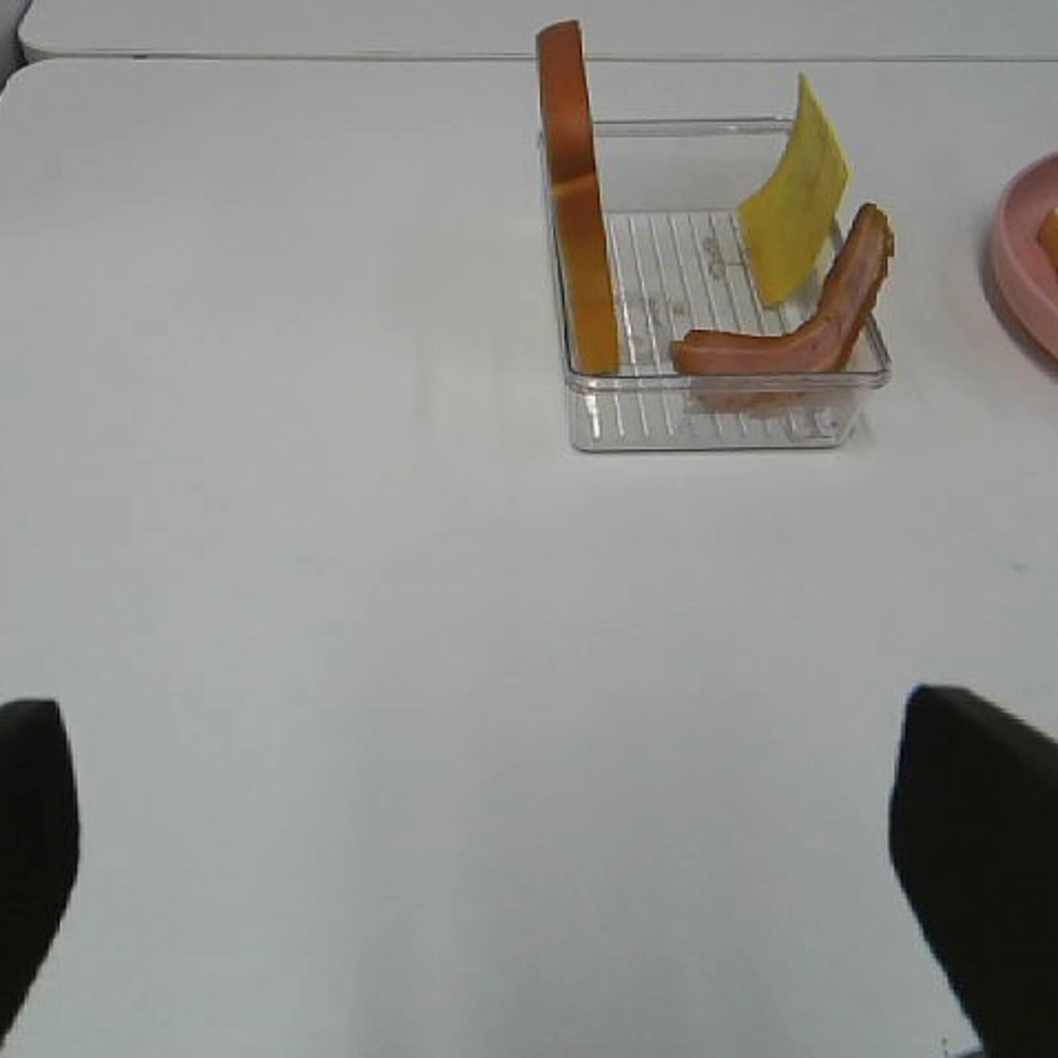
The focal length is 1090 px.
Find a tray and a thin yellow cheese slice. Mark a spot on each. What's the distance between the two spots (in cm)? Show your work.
Tray: at (676, 178), depth: about 58.2 cm
Thin yellow cheese slice: at (789, 211), depth: about 54.5 cm
Offset in the image plane: about 5.6 cm
Depth offset = 58.2 - 54.5 = 3.7 cm
Total distance = sqrt(offset in the image plane^2 + depth offset^2) = sqrt(5.6^2 + 3.7^2) = 6.7 cm
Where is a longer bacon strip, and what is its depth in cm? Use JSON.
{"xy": [820, 348], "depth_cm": 49.3}
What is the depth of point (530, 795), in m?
0.38
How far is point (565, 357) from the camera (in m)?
0.47
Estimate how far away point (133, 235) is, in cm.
57.7
